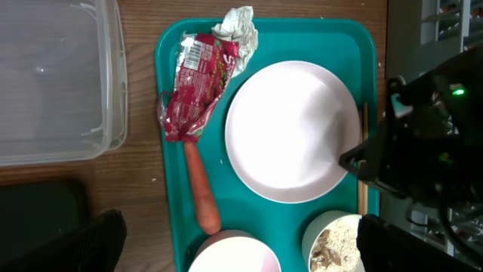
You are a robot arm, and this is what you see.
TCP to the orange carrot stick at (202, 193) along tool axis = 17 centimeters
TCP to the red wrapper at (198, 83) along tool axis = 22 centimeters
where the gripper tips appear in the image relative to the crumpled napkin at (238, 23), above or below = Below
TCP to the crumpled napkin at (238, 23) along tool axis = 23 centimeters
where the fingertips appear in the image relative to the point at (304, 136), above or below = Below
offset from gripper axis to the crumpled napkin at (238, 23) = Left: 0 centimeters / up: 7 centimeters
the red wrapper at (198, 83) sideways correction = Left: 5 centimeters
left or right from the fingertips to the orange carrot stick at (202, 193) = Left
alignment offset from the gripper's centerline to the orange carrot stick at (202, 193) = Left: 5 centimeters / down: 13 centimeters
